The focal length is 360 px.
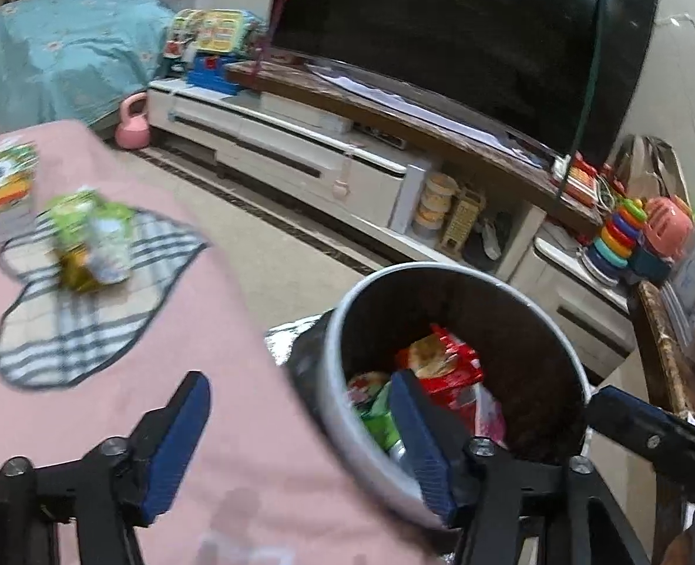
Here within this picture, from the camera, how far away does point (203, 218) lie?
3.634ft

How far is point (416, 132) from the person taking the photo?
2.980 feet

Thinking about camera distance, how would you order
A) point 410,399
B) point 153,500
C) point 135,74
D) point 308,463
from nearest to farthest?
point 153,500 → point 410,399 → point 308,463 → point 135,74

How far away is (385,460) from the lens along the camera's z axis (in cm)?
15.8

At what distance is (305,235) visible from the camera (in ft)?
3.772

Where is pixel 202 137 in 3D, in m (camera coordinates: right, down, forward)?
(-0.538, -0.560, 1.231)

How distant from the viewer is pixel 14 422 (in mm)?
126

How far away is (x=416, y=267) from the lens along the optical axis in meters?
0.281

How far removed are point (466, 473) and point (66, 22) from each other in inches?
77.32

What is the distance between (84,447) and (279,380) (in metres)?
0.119

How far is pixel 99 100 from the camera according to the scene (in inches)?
43.08

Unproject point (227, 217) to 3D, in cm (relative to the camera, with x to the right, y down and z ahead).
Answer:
(-39.3, -21.8, 113.5)

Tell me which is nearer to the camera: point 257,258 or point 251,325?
point 251,325

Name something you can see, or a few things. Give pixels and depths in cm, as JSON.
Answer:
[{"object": "TV cabinet", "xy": [314, 157], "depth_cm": 106.1}, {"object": "green drink pouch", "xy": [90, 238], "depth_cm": 20.4}, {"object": "round trash bin", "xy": [534, 313], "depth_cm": 27.6}, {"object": "red snack bag", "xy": [443, 368], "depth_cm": 28.9}, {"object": "pink table", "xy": [104, 409], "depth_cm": 15.6}]

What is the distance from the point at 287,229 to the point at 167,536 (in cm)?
107.7

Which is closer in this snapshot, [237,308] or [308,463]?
[308,463]

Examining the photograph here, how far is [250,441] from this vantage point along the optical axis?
0.171m

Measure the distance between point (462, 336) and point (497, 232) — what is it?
966 millimetres
